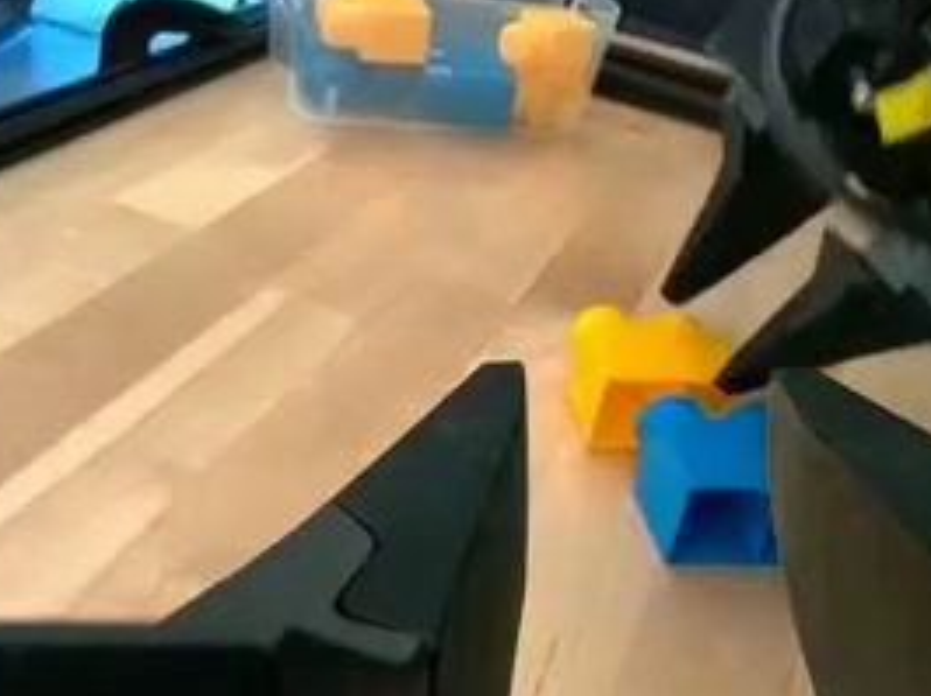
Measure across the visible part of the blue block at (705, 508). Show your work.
True size ≈ 4.8 cm
Endpoints: (705, 414), (705, 564)
Apparent size = 564 - 414 = 150 px
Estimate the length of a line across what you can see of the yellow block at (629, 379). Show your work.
True size ≈ 5.4 cm
Endpoints: (568, 379), (712, 379)
Apparent size = 712 - 568 = 144 px
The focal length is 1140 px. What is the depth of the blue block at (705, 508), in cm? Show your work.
Depth = focal length * true size / apparent size = 1140 * 4.8 / 150 = 36.5 cm
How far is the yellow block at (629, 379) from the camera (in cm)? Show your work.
Depth = focal length * true size / apparent size = 1140 * 5.4 / 144 = 42.8 cm
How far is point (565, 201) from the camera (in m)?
0.61
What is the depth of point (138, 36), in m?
0.67
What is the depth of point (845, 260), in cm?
36.8
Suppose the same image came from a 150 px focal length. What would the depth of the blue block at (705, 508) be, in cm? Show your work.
Depth = focal length * true size / apparent size = 150 * 4.8 / 150 = 4.8 cm
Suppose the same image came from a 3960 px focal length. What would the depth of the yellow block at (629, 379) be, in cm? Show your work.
Depth = focal length * true size / apparent size = 3960 * 5.4 / 144 = 148.5 cm
